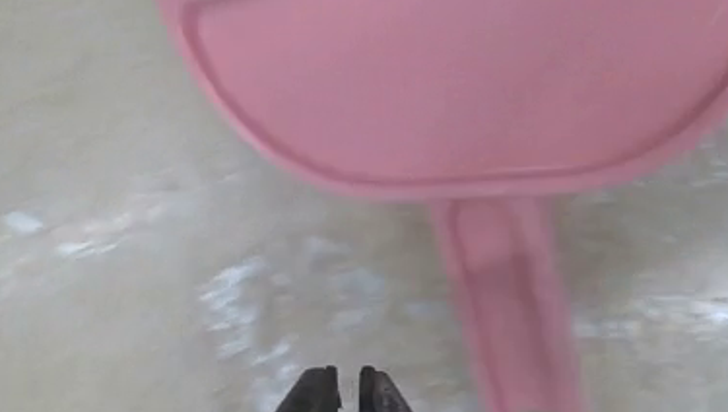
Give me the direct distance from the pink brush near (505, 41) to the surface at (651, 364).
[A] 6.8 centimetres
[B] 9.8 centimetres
[B] 9.8 centimetres

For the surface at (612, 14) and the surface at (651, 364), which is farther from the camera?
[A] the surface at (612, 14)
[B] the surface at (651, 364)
[B] the surface at (651, 364)

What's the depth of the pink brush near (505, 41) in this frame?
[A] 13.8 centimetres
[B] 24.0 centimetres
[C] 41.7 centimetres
[A] 13.8 centimetres

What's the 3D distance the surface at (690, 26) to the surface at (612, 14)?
1.2 centimetres

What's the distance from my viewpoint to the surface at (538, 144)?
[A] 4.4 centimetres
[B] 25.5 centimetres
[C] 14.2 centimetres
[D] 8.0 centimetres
[C] 14.2 centimetres

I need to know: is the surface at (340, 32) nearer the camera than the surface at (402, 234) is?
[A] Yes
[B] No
[A] Yes

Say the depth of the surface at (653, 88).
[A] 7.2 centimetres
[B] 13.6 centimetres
[B] 13.6 centimetres

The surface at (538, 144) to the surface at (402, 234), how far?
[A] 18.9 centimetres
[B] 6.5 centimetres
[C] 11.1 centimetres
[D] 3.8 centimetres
[B] 6.5 centimetres

